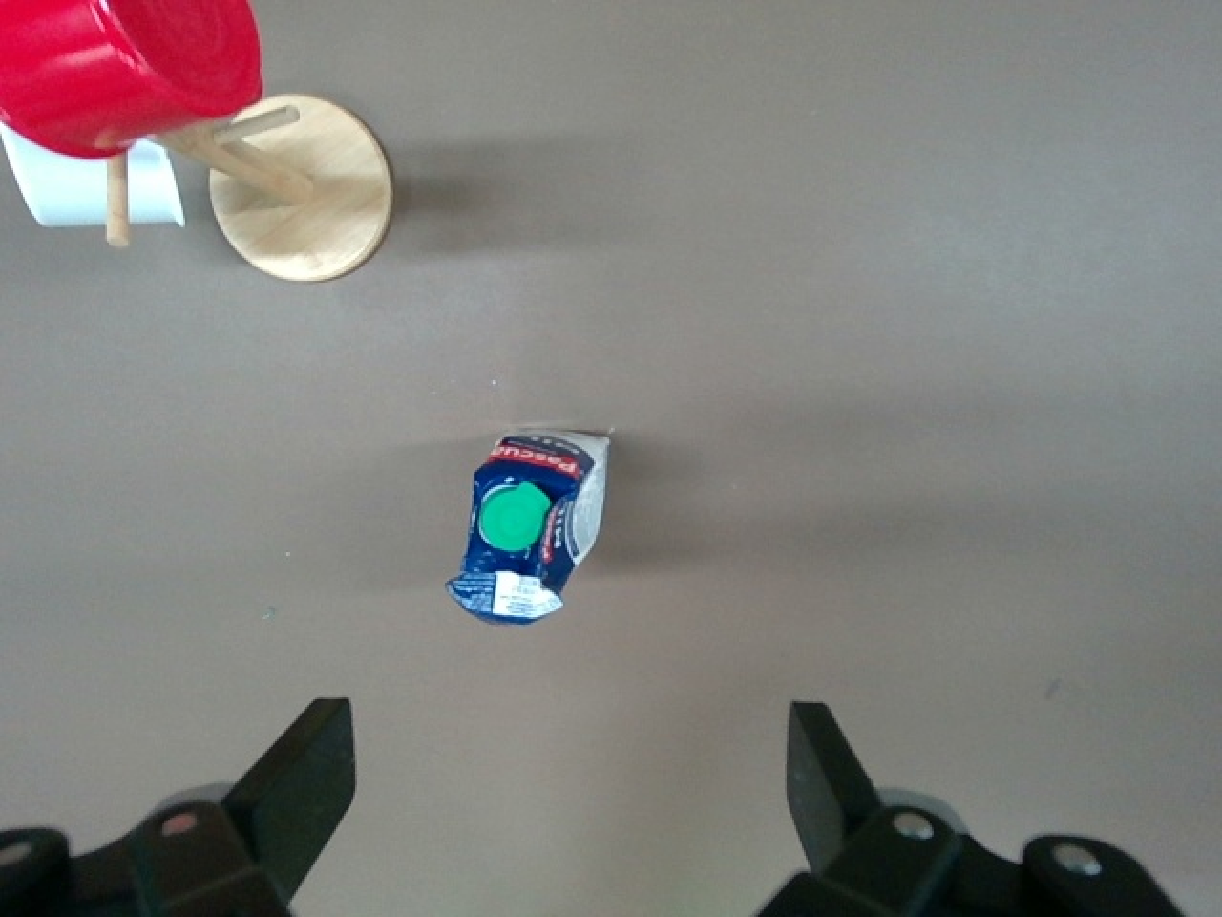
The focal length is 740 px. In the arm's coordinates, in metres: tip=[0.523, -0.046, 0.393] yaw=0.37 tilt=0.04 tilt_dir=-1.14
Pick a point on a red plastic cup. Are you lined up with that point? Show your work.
Red plastic cup: pixel (100, 75)
Going straight down, the gripper lands at: (601, 492)
Error right in the image ≈ -0.153 m
Error up in the image ≈ 0.182 m
Image right, in the arm's axes = (cos(yaw), sin(yaw)) = (cos(0.37), sin(0.37)) = (0.932, 0.362)
Image up, in the arm's axes = (-sin(yaw), cos(yaw)) = (-0.362, 0.932)
Move = error right · image right + error up · image up = -0.153 · (0.932, 0.362) + 0.182 · (-0.362, 0.932) = (-0.208, 0.114) m
Target = tip + move = (0.523, -0.046) + (-0.208, 0.114) = (0.315, 0.068) m
Length of the move = √((-0.208)² + 0.114²) = 0.237 m
Lined up (within 0.02 m)? 0.237 ≥ 0.02, so no
